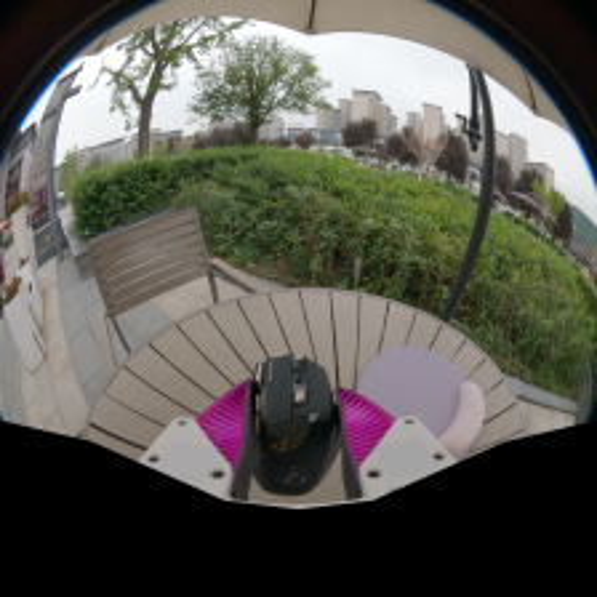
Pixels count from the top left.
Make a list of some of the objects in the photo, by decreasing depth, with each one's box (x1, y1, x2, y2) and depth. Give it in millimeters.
1. brown slatted chair: [88, 208, 219, 352]; 733 mm
2. purple round mouse pad: [357, 346, 466, 437]; 347 mm

